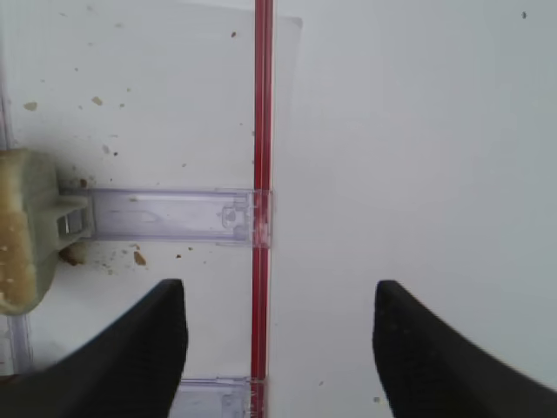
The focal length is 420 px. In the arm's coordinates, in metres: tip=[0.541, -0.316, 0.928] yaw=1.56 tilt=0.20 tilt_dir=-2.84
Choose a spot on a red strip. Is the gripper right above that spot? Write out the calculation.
Red strip: at (262, 174)
Spot straight below the gripper: (294, 201)
Error right in the image: about -0.021 m
Error up in the image: about 0.018 m
Image right, in the arm's axes = (cos(yaw), sin(yaw)) = (cos(1.56), sin(1.56)) = (0.011, 1.000)
Image up, in the arm's axes = (-sin(yaw), cos(yaw)) = (-1.000, 0.011)
Move = error right * image right + error up * image up = -0.021 * (0.011, 1.000) + 0.018 * (-1.000, 0.011) = (-0.018, -0.021) m
Goal = tip + move = (0.541, -0.316) + (-0.018, -0.021) = (0.523, -0.337) m
Distance to move = sqrt((-0.018)^2 + (-0.021)^2) = 0.028 m
Lined up (within 0.02 m)? 0.028 >= 0.02, so no
